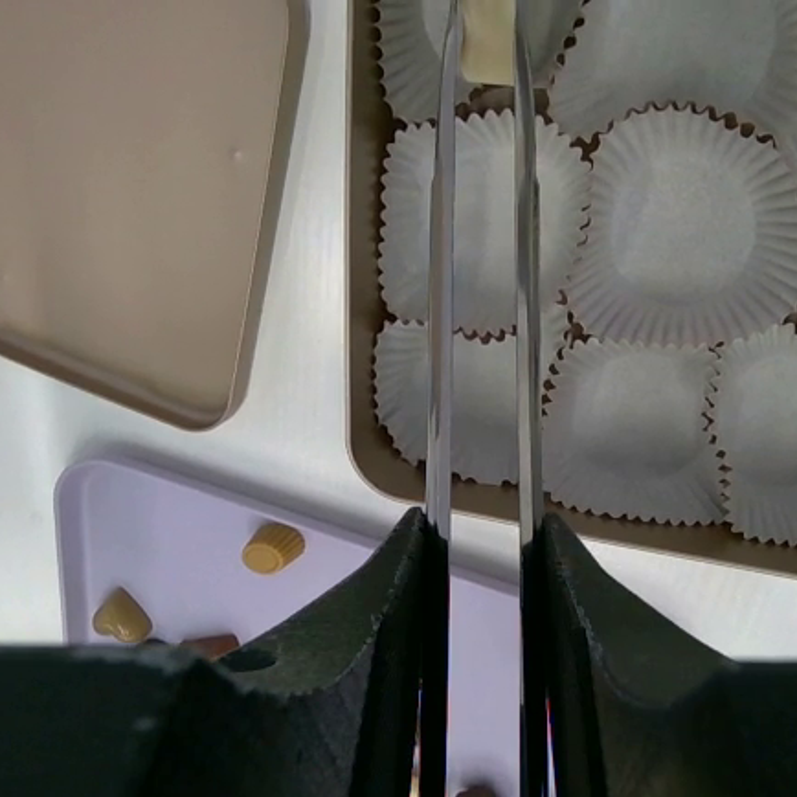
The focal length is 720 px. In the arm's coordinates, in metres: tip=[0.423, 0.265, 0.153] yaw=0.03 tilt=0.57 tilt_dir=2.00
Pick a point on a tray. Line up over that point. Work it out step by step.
Tray: at (98, 142)
Where the gripper would land: (563, 388)
Offset right in the image: about -0.189 m
Offset up in the image: about 0.079 m
Image right, in the arm's axes = (cos(yaw), sin(yaw)) = (cos(0.03), sin(0.03)) = (1.000, 0.030)
Image up, in the arm's axes = (-sin(yaw), cos(yaw)) = (-0.030, 1.000)
Move = offset right * image right + offset up * image up = -0.189 * (1.000, 0.030) + 0.079 * (-0.030, 1.000) = (-0.191, 0.073) m
Target = tip + move = (0.423, 0.265) + (-0.191, 0.073) = (0.232, 0.338) m
Distance to move = sqrt((-0.191)^2 + 0.073^2) = 0.204 m
Already lined up (within 0.02 m)? 0.204 >= 0.02, so no
